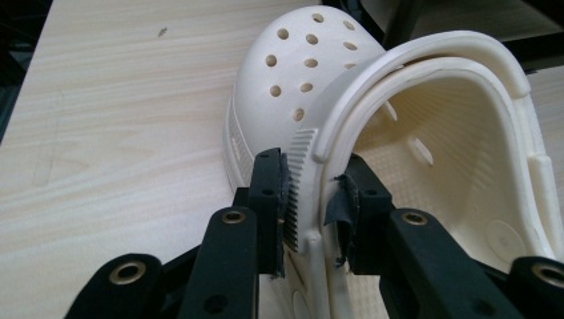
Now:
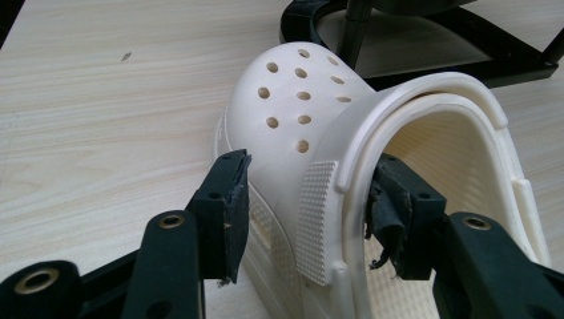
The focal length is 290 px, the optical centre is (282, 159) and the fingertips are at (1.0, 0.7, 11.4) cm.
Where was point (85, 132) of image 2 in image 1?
[126, 111]
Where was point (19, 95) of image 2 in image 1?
[63, 73]
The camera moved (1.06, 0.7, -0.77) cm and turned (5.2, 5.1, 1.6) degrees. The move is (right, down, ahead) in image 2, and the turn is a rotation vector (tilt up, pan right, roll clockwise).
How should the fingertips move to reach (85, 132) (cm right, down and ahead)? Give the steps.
Match in image 1: (126, 111)
Lens distortion: small
Corrected for the turn = (126, 111) rotated by (-5.2, -5.1, -1.6) degrees = (92, 141)
Disparity in y = 141 - 132 = 9 px, too small to triangulate
Estimated depth: about 21.5 cm
Right of the camera = (x - centre x) * depth / focal length = (85 - 282) * 21.5 / 290 = -14.6 cm
Down from the camera = (y - centre y) * depth / focal length = (132 - 159) * 21.5 / 290 = -2.0 cm
Offset = (right, down, depth) - fingertips = (-14.6, -2.0, 21.5) - (1.0, 0.7, 11.4) = (-15.6, -2.7, 10.1) cm
Between the fingers? no
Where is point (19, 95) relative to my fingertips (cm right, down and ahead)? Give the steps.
Match in image 1: (63, 73)
Lens distortion: small
Corrected for the turn = (63, 73) rotated by (-5.2, -5.1, -1.6) degrees = (23, 102)
Disparity in y = 102 - 95 = 7 px, too small to triangulate
Estimated depth: about 23.5 cm
Right of the camera: about -21.6 cm
Down from the camera: about -5.3 cm
Offset = (right, down, depth) - fingertips = (-21.6, -5.3, 23.5) - (1.0, 0.7, 11.4) = (-22.6, -6.0, 12.1) cm
Between the fingers? no
